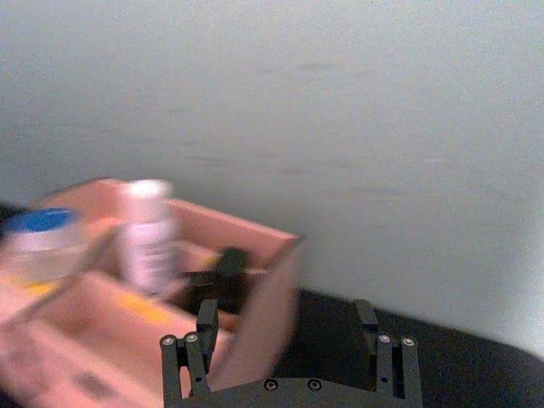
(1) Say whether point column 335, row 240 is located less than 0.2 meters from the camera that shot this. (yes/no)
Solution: No
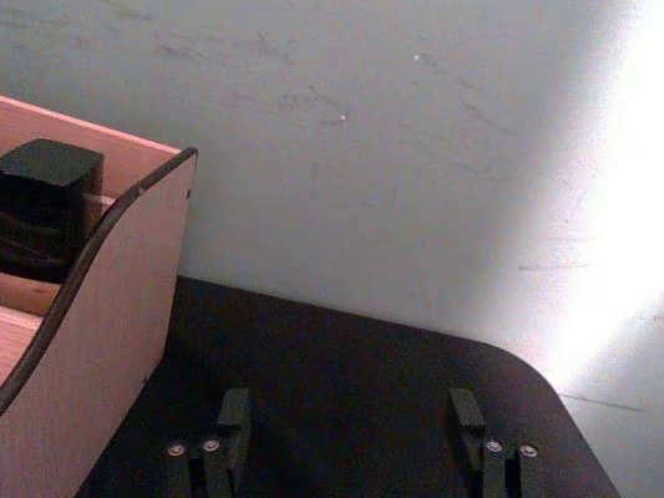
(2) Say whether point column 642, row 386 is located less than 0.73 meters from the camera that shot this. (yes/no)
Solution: Yes
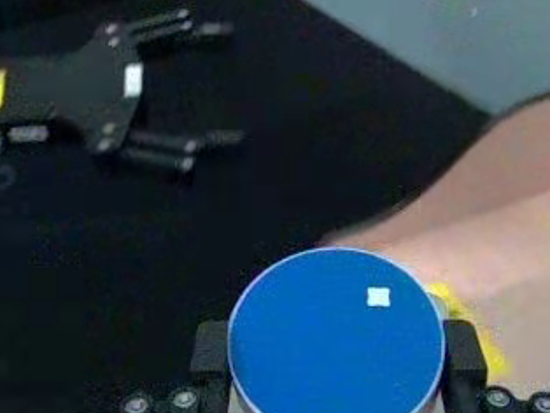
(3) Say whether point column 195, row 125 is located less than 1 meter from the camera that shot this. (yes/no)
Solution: Yes
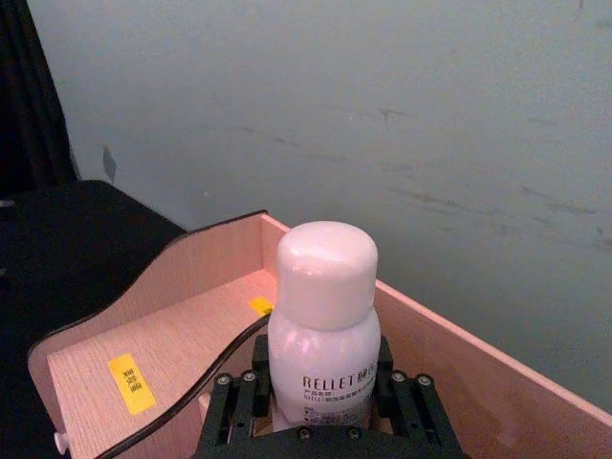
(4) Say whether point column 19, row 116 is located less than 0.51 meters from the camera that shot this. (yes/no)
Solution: No
